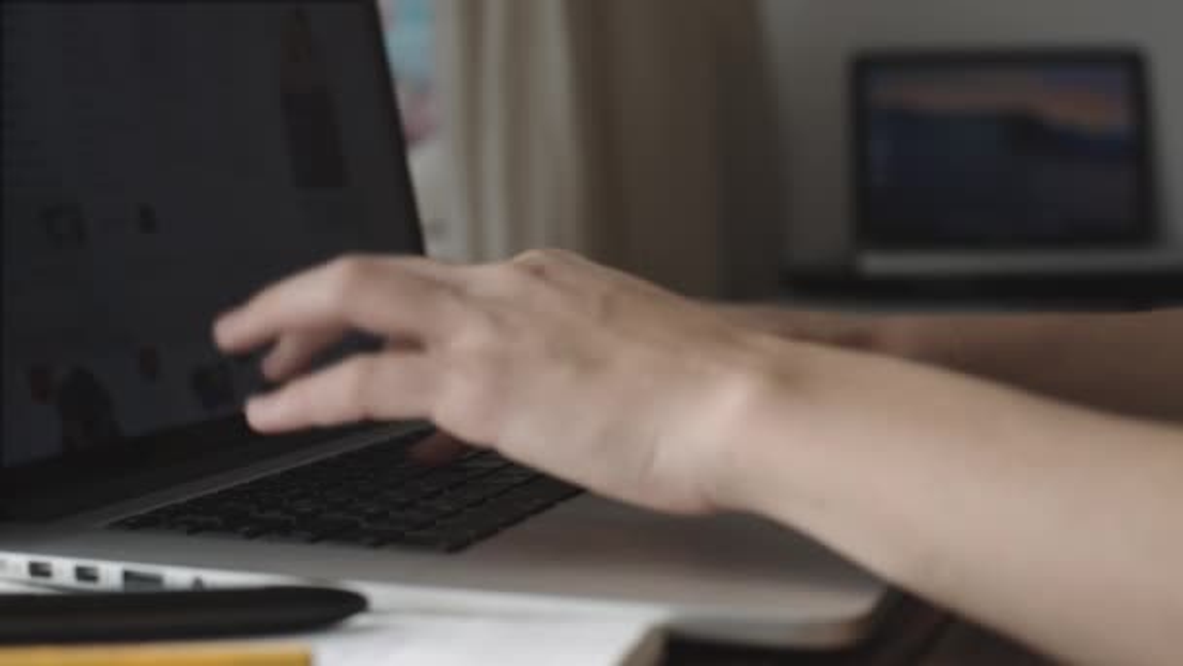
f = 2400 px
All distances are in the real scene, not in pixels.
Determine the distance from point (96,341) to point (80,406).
32 millimetres
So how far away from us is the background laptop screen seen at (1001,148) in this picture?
2447 millimetres
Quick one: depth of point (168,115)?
1056 millimetres
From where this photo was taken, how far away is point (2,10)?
962 millimetres
